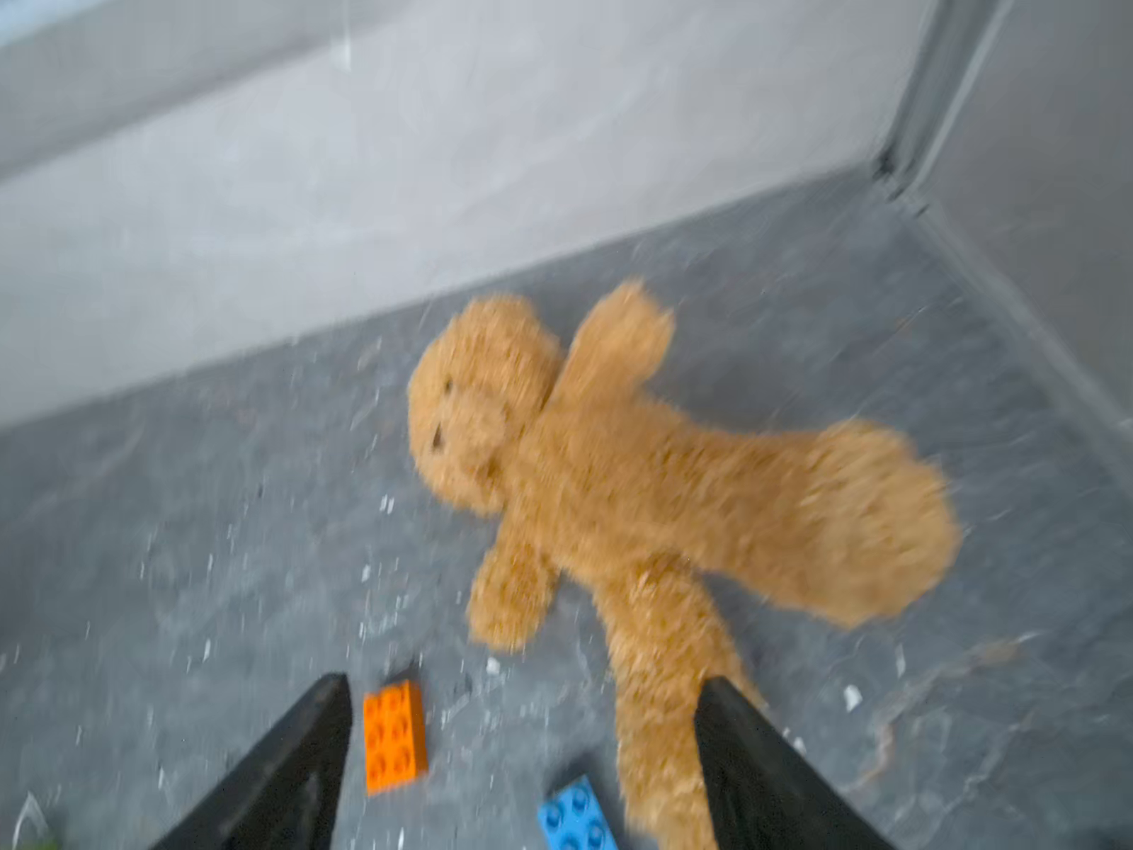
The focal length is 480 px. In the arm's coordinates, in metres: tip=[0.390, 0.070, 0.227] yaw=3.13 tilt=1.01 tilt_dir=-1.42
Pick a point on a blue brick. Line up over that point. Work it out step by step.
Blue brick: at (571, 819)
Going straight down, the gripper lands at: (618, 712)
Offset right in the image ≈ -0.031 m
Offset up in the image ≈ -0.046 m
Image right, in the arm's axes = (cos(yaw), sin(yaw)) = (cos(3.13), sin(3.13)) = (-1.000, 0.012)
Image up, in the arm's axes = (-sin(yaw), cos(yaw)) = (-0.012, -1.000)
Move = offset right × image right + offset up × image up = -0.031 × (-1.000, 0.012) + (-0.046) × (-0.012, -1.000) = (0.032, 0.046) m
New position = tip + move = (0.390, 0.070) + (0.032, 0.046) = (0.422, 0.116) m
Distance to move = √(0.032² + 0.046²) = 0.056 m
Lined up before the move (within 0.02 m)? 0.056 ≥ 0.02, so no
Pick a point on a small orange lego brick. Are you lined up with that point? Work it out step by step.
Small orange lego brick: at (392, 710)
Going straight down, the gripper lands at: (618, 712)
Offset right in the image ≈ -0.143 m
Offset up in the image ≈ 0.001 m
Image right, in the arm's axes = (cos(yaw), sin(yaw)) = (cos(3.13), sin(3.13)) = (-1.000, 0.012)
Image up, in the arm's axes = (-sin(yaw), cos(yaw)) = (-0.012, -1.000)
Move = offset right × image right + offset up × image up = -0.143 × (-1.000, 0.012) + 0.001 × (-0.012, -1.000) = (0.143, -0.003) m
New position = tip + move = (0.390, 0.070) + (0.143, -0.003) = (0.533, 0.067) m
Distance to move = √(0.143² + (-0.003)²) = 0.143 m
Lined up (within 0.02 m)? 0.143 ≥ 0.02, so no
